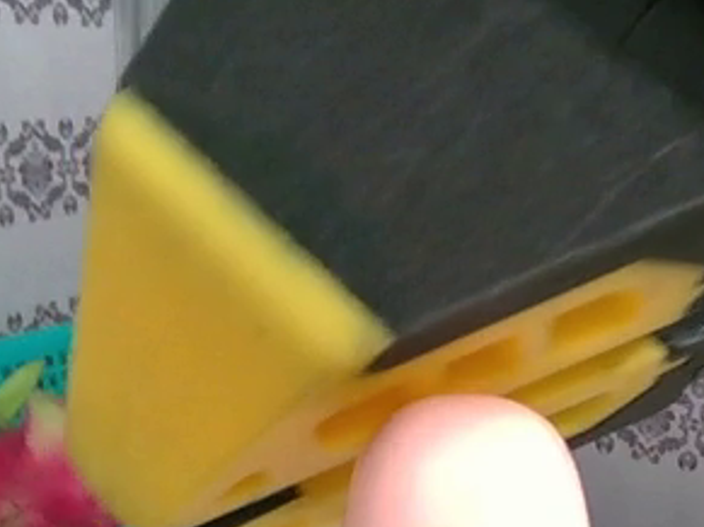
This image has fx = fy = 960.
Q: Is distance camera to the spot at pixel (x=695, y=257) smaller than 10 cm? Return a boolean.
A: true
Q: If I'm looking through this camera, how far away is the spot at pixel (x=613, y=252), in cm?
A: Its depth is about 7.6 cm.
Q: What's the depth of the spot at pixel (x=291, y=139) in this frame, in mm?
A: Estimated at 82 mm.
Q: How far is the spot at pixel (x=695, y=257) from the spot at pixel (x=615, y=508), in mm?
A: approx 631 mm
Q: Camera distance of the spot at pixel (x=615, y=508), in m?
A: It's roughly 0.668 m from the lens.
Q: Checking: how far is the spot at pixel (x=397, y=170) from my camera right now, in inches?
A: About 3.1 in from the camera.
